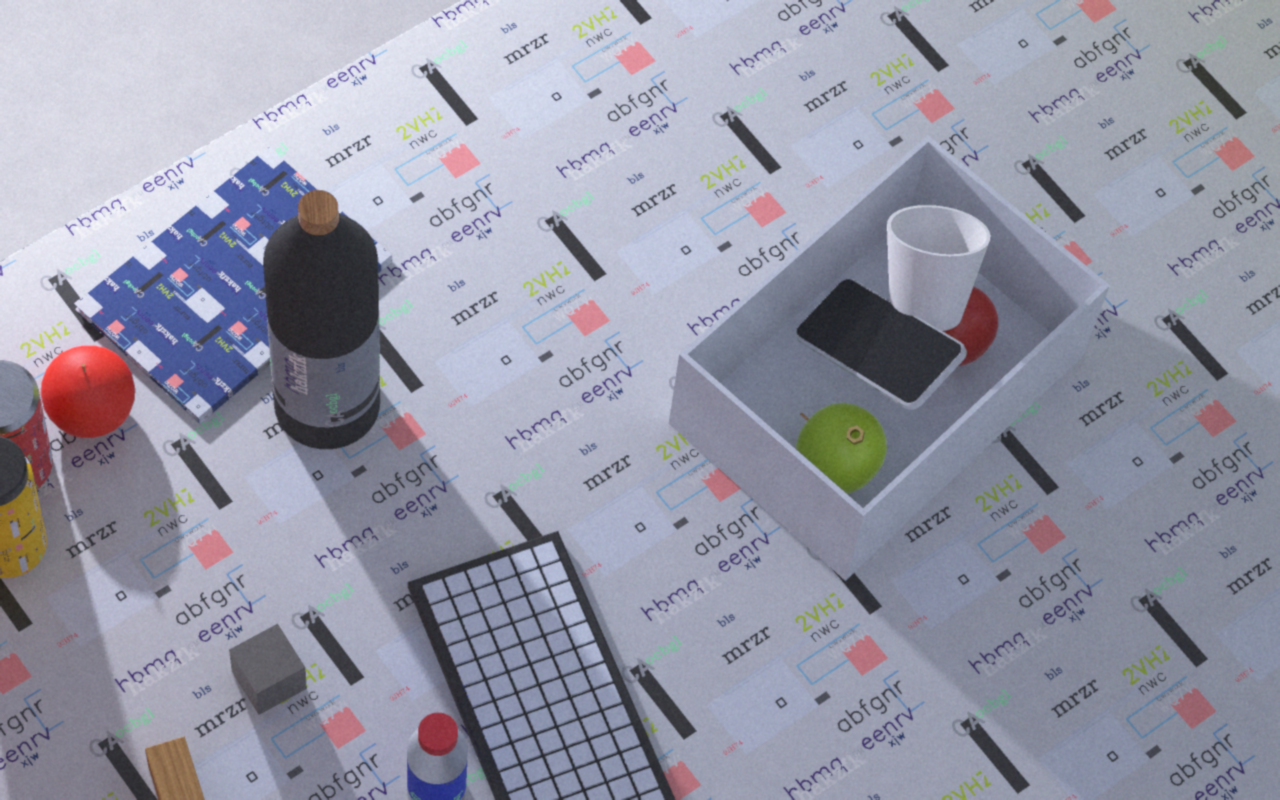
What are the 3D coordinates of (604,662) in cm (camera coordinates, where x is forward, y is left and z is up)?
(260.9, 2.8, -20.8)

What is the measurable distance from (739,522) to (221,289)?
1.563 ft

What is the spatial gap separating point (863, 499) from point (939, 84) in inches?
16.56

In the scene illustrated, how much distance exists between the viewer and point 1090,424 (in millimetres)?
2753

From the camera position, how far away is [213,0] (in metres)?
3.879

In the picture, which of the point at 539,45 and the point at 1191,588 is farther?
the point at 539,45

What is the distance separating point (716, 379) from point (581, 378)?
0.371 feet

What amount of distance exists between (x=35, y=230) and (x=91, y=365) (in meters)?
1.115

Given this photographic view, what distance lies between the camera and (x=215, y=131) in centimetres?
379.4

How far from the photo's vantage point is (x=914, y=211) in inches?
105.86

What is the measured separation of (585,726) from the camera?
8.460 feet

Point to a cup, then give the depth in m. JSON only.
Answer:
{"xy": [934, 262], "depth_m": 2.628}

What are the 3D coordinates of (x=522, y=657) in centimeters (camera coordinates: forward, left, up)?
(260.3, 9.3, -20.4)

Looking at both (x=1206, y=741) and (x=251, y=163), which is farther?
(x=251, y=163)

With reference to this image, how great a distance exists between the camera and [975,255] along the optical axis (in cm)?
263.6

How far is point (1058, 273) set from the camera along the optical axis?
2716 millimetres

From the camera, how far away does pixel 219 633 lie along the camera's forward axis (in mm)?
2615
